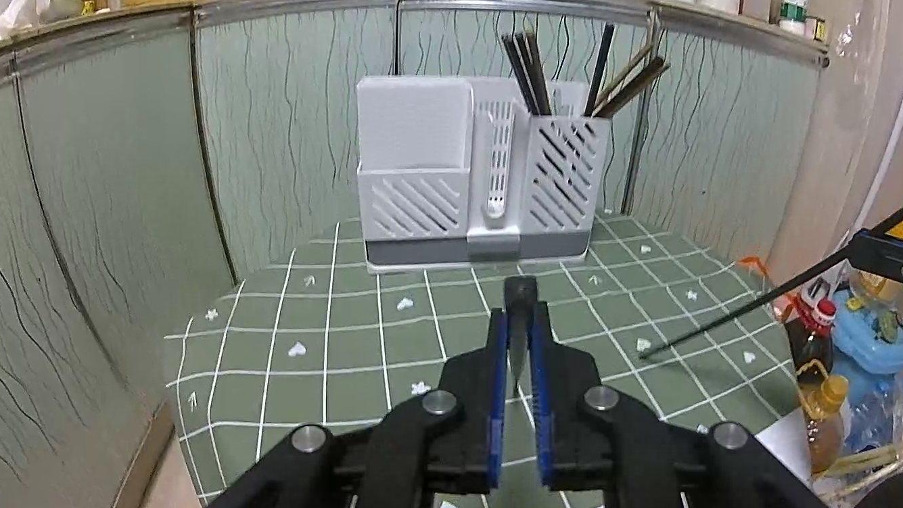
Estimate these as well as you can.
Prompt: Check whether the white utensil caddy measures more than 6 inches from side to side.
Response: yes

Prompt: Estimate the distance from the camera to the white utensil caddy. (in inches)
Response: roughly 14.9 inches

